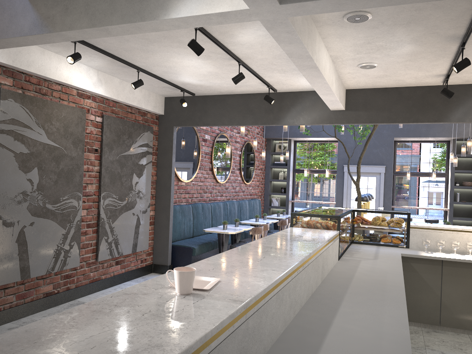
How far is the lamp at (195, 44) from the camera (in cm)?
364.9
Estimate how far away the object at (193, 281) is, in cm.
171.4
